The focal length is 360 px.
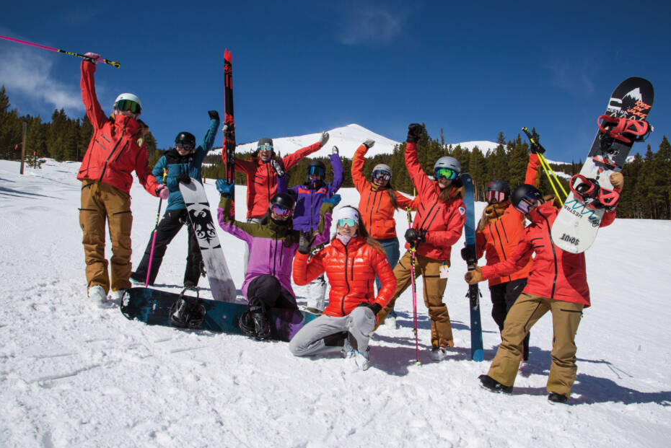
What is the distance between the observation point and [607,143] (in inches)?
149

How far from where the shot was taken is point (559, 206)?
3.72 m

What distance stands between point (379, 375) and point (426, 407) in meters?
0.56

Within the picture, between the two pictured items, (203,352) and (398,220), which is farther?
(398,220)

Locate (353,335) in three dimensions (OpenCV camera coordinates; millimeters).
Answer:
(171, 1055, 3442)

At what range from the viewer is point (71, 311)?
372 centimetres

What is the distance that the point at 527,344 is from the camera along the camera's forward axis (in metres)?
4.44

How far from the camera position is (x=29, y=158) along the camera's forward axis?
36.4 meters

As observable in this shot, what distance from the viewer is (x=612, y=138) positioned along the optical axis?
375 centimetres

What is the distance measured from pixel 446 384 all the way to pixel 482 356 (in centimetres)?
93

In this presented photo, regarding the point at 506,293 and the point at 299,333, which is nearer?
the point at 299,333

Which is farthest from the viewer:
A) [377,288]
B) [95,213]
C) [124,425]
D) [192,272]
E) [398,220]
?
[398,220]

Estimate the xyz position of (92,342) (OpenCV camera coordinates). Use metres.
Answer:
(-2.06, 1.01, 3.14)

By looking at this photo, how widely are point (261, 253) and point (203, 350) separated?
1.28 metres

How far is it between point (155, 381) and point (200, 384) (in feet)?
1.02

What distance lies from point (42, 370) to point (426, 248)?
368 centimetres

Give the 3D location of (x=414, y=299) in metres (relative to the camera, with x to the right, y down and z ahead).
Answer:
(0.96, 0.91, 4.38)

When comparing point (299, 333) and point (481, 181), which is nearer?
point (299, 333)

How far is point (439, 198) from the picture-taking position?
14.8ft

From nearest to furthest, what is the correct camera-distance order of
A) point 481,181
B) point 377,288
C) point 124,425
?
point 124,425, point 377,288, point 481,181

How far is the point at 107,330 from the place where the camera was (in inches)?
135

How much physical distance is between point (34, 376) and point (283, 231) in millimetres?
2488

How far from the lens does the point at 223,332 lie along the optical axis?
12.6ft
